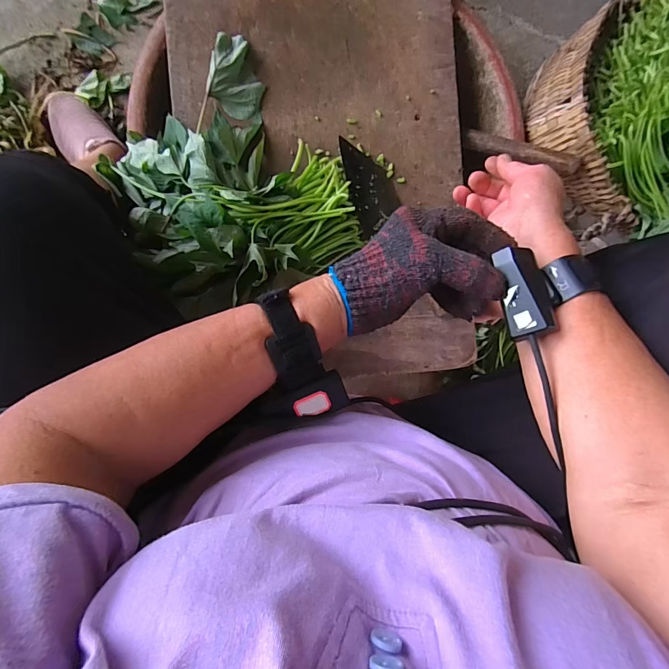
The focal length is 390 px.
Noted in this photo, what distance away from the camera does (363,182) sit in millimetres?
568

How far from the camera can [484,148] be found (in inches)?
25.22

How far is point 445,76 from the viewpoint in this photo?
621 millimetres

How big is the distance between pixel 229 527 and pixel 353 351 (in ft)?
1.39

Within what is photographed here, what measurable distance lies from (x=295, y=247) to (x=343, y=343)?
16.3cm

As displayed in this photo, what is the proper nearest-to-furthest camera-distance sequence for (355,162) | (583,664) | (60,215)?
(583,664), (60,215), (355,162)

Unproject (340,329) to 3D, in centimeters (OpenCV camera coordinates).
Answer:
(0.5, -0.4, 30.3)

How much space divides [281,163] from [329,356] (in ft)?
0.99

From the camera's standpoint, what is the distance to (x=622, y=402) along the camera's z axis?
25.9 cm

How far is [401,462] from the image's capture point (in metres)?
0.27

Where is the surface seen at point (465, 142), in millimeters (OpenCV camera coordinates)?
(217, -317, 643)

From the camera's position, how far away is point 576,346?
289 mm

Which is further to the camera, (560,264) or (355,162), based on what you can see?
(355,162)

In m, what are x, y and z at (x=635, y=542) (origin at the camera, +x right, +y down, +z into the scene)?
(0.170, 0.117, 0.220)

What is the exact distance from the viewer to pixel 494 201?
0.45 m

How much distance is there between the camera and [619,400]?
0.853 feet

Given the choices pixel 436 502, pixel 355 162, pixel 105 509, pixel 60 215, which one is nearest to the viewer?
pixel 105 509

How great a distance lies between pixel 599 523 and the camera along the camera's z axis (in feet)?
0.81

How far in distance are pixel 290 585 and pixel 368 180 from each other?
537 millimetres

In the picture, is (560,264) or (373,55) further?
(373,55)

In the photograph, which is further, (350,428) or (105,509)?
(350,428)

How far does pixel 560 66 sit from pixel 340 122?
1.312ft

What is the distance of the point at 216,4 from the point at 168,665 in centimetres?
76.9
